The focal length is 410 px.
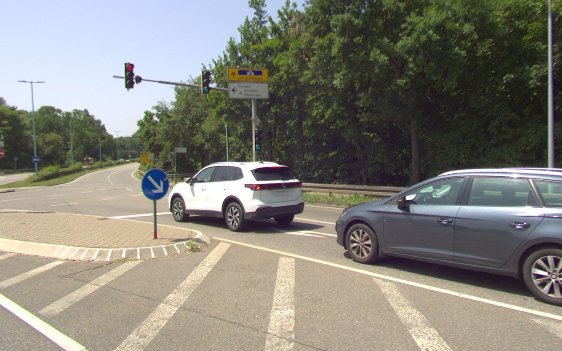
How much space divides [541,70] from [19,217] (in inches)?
654

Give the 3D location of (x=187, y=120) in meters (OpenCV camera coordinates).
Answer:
(-9.38, -5.37, 41.41)

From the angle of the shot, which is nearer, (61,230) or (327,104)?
(61,230)

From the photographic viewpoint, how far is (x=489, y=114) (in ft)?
59.1

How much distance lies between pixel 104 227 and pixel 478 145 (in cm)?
1363

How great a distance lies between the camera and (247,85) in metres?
21.8

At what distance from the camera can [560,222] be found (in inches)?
175

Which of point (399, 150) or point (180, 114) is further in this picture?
point (180, 114)

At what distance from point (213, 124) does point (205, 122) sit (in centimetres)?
783

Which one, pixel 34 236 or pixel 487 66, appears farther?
pixel 487 66

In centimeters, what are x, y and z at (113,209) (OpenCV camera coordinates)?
(-629, 123, 1549)

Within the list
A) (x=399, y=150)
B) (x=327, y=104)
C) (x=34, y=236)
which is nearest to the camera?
(x=34, y=236)

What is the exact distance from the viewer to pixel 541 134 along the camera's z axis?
14087mm

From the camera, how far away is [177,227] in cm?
962

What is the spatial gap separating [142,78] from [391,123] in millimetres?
12669

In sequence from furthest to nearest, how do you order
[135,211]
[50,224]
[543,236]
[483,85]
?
[483,85], [135,211], [50,224], [543,236]

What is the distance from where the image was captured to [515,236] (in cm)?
471

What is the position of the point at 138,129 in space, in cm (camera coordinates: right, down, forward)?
(-2117, -666, 6108)

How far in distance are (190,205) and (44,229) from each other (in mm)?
3513

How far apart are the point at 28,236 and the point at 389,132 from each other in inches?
948

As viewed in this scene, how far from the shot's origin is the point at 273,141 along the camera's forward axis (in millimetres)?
27768

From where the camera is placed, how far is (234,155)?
32941 millimetres

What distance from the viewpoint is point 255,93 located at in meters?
22.0
